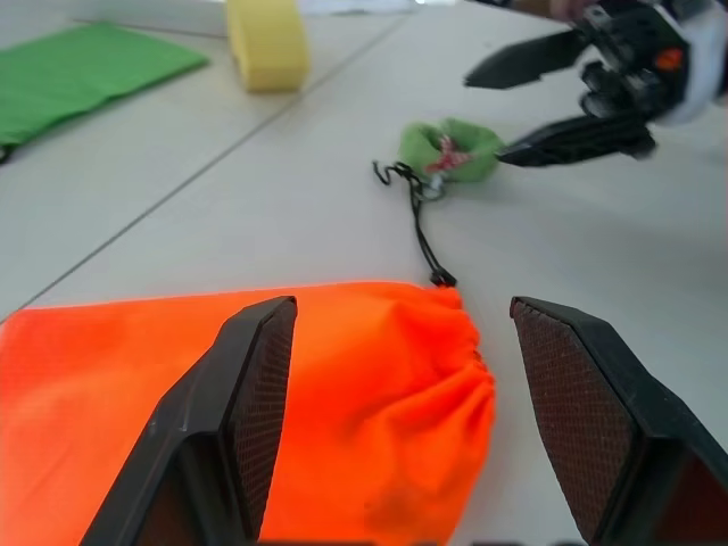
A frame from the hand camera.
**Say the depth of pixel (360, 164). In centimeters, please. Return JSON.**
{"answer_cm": 31}

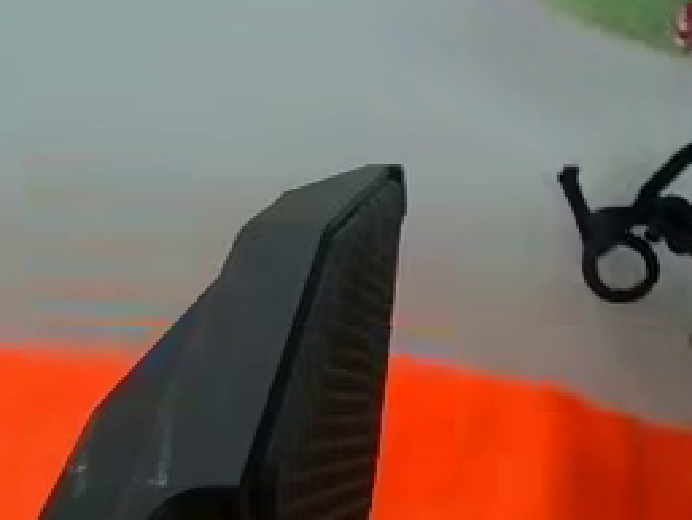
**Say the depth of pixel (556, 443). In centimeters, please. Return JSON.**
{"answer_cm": 13}

